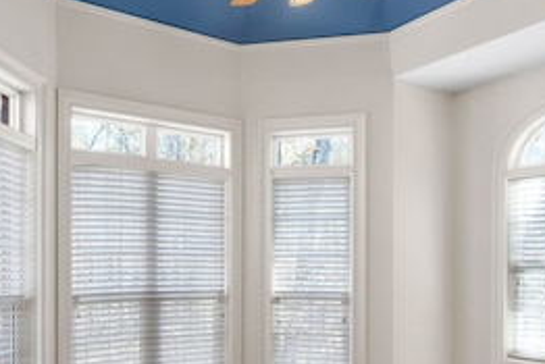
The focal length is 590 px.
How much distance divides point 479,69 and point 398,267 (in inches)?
56.6

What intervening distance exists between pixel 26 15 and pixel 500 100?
128 inches

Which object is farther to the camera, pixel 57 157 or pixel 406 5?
pixel 406 5

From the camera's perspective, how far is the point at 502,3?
3839mm

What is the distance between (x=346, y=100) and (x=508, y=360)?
2.18 metres

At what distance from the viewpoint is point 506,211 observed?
4.41m

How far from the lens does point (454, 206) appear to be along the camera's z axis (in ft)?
15.5

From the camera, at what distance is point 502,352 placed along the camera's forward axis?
4.26 meters

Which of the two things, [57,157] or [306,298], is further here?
[306,298]

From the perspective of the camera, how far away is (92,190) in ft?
12.2

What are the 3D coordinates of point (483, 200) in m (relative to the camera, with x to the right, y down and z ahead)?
(1.52, 0.18, 4.55)

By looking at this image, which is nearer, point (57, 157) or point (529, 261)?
point (57, 157)

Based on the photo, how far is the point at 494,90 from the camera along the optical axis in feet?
15.1

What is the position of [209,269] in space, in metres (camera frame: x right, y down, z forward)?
(-0.47, 0.65, 4.19)

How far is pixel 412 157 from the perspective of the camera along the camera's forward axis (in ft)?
14.8

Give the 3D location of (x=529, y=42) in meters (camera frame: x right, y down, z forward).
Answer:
(1.52, -0.79, 3.93)

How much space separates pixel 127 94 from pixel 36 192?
94 cm

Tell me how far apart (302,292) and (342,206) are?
0.68 m

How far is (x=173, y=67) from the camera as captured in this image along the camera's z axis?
13.7 ft

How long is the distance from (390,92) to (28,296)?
284 centimetres

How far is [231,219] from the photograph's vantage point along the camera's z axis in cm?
431
